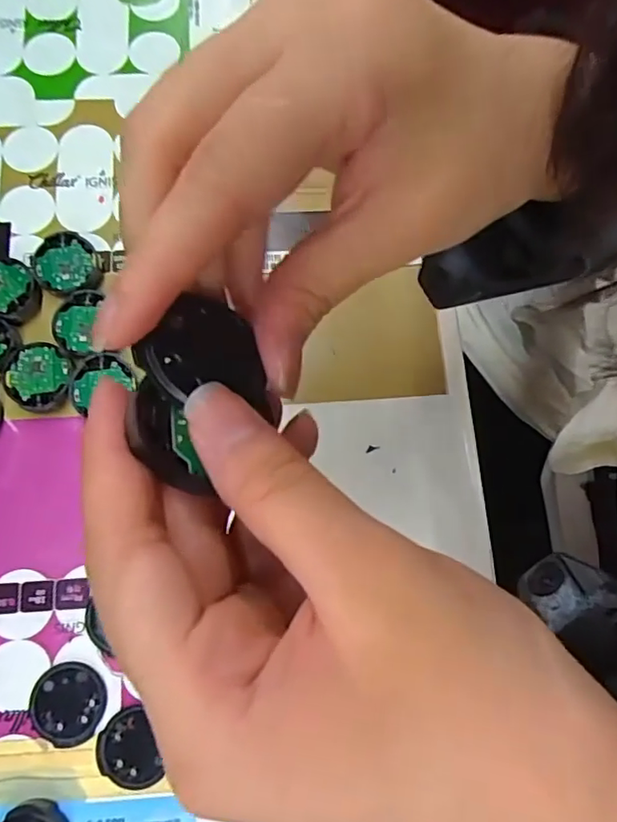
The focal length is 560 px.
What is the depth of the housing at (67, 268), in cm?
26.9
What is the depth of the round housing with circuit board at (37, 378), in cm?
25.5
